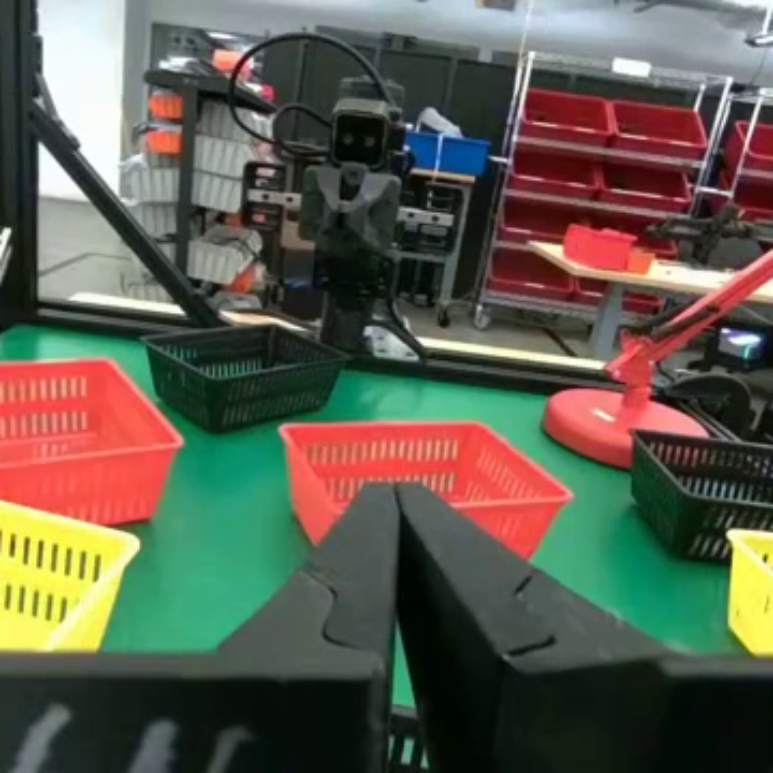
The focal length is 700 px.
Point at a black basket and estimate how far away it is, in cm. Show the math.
Pixel: (256, 383)
Edge pixels: (155, 386), (341, 368)
Apparent size = √((341 - 155)² + (386 - 368)²) = 187 px
Actual size ≈ 15.8 cm
Distance from the camera = focal length × actual size / apparent size = 700 × 15.8 / 187 = 59.1 cm
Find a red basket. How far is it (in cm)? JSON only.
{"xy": [78, 439], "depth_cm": 49.8}
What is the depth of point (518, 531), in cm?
39.4
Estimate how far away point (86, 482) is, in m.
0.378
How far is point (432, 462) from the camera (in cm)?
48.0
